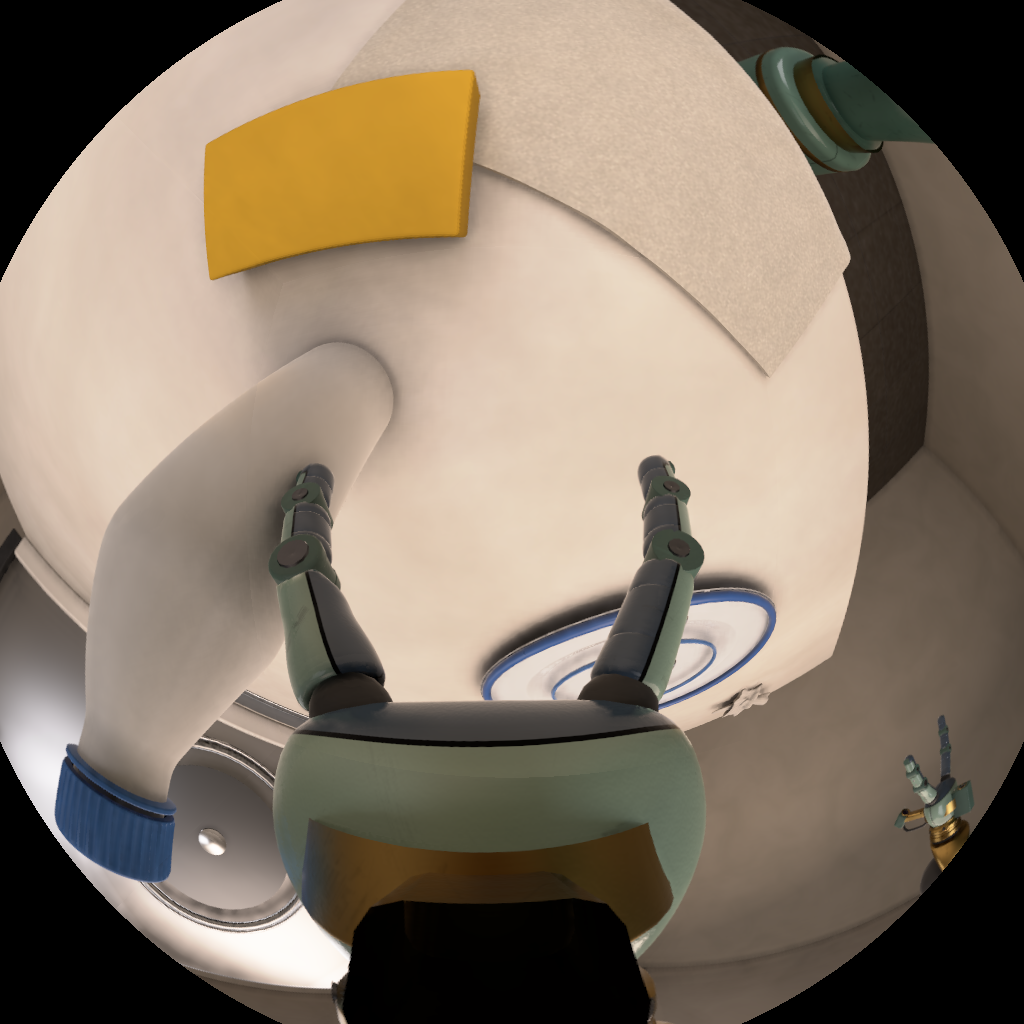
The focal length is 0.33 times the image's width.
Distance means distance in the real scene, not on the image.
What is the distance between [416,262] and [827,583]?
0.61m

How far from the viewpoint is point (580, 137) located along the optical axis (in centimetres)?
8.3

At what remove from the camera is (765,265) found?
4.54 inches

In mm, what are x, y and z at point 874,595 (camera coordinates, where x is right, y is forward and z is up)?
(2256, 1179, -520)

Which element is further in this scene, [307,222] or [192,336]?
[192,336]

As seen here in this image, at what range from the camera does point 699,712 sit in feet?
2.46

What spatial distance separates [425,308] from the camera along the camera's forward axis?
0.471 feet

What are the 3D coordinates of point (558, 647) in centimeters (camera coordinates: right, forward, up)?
(4.9, 33.5, -14.3)

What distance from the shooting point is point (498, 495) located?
222 mm

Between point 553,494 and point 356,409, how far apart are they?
0.452ft

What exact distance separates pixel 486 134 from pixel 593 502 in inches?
9.01

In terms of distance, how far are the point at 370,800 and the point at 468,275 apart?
18.0cm

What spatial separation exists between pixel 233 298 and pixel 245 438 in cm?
14.0

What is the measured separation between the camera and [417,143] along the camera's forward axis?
6.8 centimetres

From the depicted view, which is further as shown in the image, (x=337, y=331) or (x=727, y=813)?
(x=727, y=813)

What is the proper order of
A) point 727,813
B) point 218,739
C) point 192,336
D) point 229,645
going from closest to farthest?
1. point 229,645
2. point 192,336
3. point 218,739
4. point 727,813

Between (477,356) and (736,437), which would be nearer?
(477,356)

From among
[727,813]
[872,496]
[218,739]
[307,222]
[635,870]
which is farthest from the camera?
[872,496]

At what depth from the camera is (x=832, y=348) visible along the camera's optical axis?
0.469 feet

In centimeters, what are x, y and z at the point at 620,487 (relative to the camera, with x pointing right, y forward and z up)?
(7.4, 22.1, 1.7)

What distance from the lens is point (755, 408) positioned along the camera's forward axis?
18.0cm

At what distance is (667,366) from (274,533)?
0.20 metres

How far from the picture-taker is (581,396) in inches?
7.04
